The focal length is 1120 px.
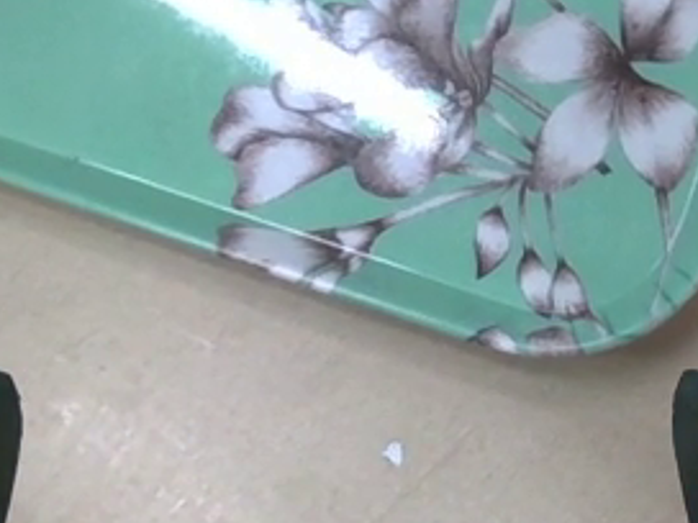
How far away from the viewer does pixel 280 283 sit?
30.4cm

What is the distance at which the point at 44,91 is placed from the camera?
12.59 inches

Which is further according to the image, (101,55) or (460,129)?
(101,55)

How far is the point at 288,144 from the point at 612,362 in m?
0.102

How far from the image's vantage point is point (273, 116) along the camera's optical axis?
0.303 meters

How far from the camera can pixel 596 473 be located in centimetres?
28.0

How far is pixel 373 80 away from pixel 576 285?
0.076 m

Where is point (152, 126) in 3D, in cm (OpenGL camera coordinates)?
(-5.5, 3.7, -31.1)

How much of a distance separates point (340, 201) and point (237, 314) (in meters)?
0.042

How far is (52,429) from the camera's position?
1.036 feet

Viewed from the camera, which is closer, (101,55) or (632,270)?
(632,270)

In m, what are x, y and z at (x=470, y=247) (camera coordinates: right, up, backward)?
(0.031, 0.004, -0.288)

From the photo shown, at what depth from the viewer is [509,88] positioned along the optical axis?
0.289 metres

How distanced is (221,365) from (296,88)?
3.07 inches

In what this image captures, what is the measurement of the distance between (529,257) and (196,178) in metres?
0.093

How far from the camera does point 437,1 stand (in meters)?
0.295

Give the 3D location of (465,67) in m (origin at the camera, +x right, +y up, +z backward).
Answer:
(0.030, 0.050, -0.292)

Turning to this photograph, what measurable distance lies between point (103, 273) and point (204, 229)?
0.123ft

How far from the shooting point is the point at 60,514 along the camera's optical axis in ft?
1.028

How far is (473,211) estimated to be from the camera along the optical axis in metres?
0.289
